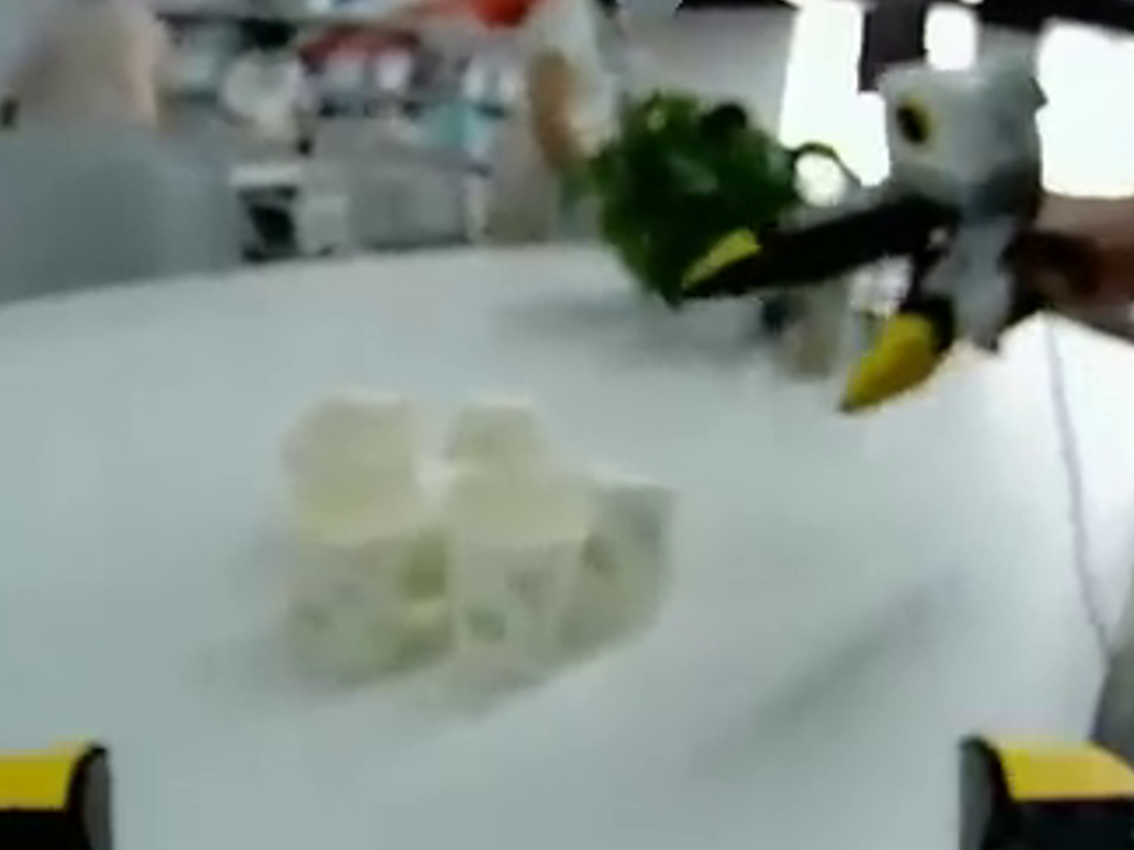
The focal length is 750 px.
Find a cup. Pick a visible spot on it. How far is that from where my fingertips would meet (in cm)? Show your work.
Where the fingertips would meet: at (502, 718), depth ~ 12.4 cm
Cup: at (516, 519), depth ~ 33.3 cm
Ahead = object depth - fingertip depth = 33.3 - 12.4 = 20.9 cm
Right of the fingertips ~ 0.2 cm
Down from the fingertips ~ -1.1 cm
Distance = sqrt(ahead**2 + right**2 + down**2) = sqrt(20.9**2 + 0.2**2 + (-1.1)**2) = 20.9 cm
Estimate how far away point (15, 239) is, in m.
0.91
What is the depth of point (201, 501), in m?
0.47
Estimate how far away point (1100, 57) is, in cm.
316.7
